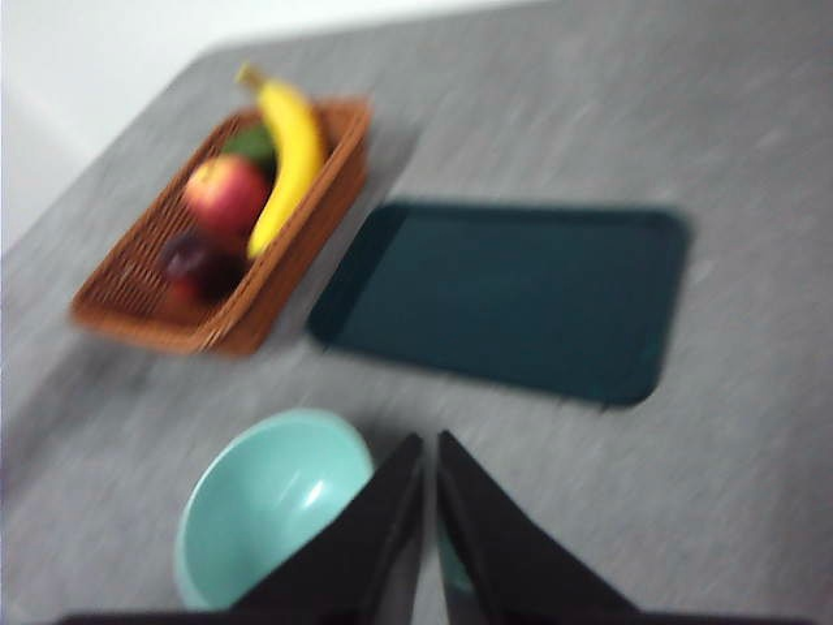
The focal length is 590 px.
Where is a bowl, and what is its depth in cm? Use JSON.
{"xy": [284, 478], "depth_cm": 36.8}
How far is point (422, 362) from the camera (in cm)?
40.6
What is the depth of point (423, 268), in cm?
46.5
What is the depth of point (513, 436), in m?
0.356
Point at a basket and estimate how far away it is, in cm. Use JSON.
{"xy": [122, 302], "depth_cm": 53.2}
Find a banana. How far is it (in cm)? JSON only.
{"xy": [288, 113], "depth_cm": 53.8}
